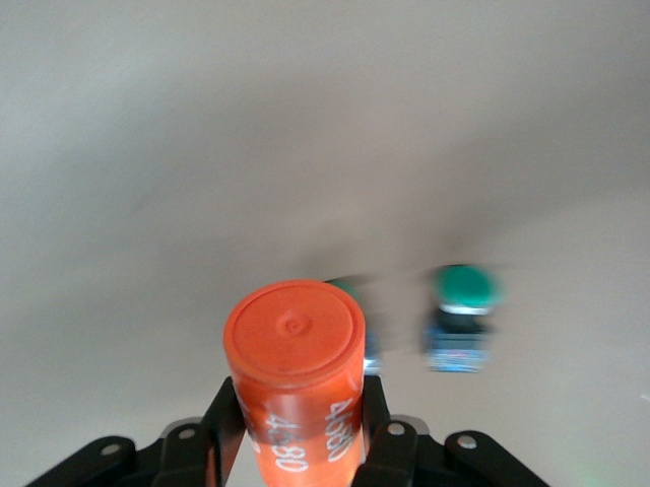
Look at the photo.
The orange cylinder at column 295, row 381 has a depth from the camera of 113 millimeters.
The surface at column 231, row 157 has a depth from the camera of 235 millimeters.
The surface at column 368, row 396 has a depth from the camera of 139 millimeters.
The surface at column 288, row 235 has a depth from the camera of 262 millimeters.
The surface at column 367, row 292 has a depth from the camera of 286 millimeters.
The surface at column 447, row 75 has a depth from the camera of 210 millimeters.
